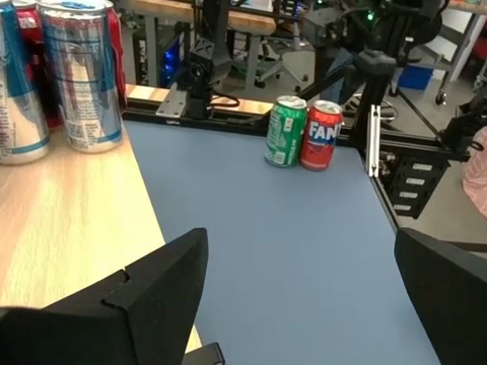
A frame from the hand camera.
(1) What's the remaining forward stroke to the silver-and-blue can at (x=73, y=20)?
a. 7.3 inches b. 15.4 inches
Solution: a
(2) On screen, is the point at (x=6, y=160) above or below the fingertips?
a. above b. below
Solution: a
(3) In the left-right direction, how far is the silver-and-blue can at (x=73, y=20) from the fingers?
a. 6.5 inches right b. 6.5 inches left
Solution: b
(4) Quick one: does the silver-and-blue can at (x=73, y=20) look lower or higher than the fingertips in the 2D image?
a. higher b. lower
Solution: a
